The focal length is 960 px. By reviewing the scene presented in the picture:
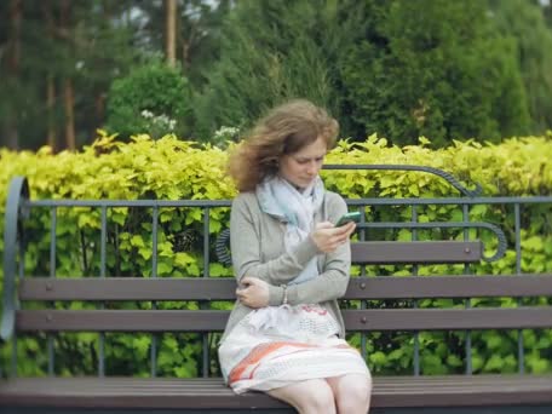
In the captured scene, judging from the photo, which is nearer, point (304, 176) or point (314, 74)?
point (304, 176)

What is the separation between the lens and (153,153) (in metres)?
3.83

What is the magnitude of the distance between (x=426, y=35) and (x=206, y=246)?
176cm

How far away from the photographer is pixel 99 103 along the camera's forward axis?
26.3 feet

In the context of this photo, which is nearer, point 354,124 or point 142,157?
point 142,157

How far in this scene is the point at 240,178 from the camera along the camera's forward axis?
10.6 feet

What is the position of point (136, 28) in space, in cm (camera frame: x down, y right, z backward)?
(-137, -107, -742)

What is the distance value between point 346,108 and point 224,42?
671 mm

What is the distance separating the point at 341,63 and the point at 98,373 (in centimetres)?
184

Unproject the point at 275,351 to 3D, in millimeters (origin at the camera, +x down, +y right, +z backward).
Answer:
(442, -2, -2941)

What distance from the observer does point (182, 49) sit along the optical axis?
5.40m

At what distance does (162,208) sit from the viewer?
377cm

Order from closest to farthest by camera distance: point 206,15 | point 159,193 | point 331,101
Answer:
point 159,193 → point 331,101 → point 206,15

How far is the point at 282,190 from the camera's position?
3155 millimetres

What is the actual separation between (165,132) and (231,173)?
4.49 feet

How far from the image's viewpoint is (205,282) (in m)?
3.38

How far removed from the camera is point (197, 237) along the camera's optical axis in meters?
3.86

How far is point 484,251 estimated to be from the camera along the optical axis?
384 centimetres

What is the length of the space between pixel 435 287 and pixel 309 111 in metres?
0.77

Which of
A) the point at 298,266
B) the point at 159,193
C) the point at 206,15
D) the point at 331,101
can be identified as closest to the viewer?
the point at 298,266

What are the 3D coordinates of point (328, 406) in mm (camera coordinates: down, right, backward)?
(578, 153, -2791)

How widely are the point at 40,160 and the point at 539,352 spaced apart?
84.7 inches
